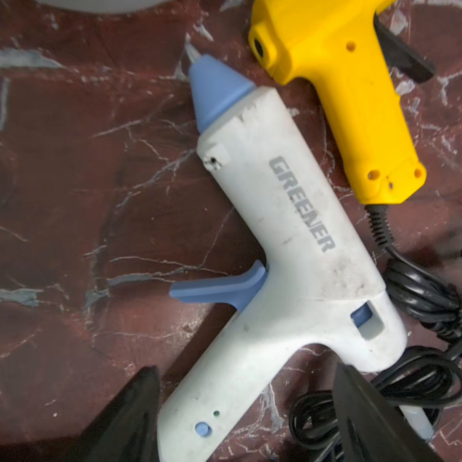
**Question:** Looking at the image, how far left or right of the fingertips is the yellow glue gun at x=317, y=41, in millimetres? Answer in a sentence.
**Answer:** In the left-right direction, the yellow glue gun at x=317, y=41 is displaced from the claw by 31 mm right.

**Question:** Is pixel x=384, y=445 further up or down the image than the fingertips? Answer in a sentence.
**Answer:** In the image, pixel x=384, y=445 appears further down.

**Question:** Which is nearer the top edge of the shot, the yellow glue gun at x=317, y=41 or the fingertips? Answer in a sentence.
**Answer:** The yellow glue gun at x=317, y=41 is nearer the top of the shot than the fingertips.

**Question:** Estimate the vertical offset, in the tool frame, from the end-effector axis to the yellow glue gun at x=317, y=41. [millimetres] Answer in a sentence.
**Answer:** To bring the jaws onto the yellow glue gun at x=317, y=41 vertically in the wrist view, the gripper should travel 106 mm up.

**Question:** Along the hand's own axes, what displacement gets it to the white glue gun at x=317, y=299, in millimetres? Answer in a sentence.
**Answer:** From the current fingertip position, the white glue gun at x=317, y=299 is reached by moving 33 mm right, 6 mm up and 32 mm forward.

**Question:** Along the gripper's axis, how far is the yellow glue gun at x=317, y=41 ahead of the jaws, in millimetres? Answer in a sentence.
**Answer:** Counting only the direction the gripper points, the yellow glue gun at x=317, y=41 is ahead of the jaw tips by 74 mm.

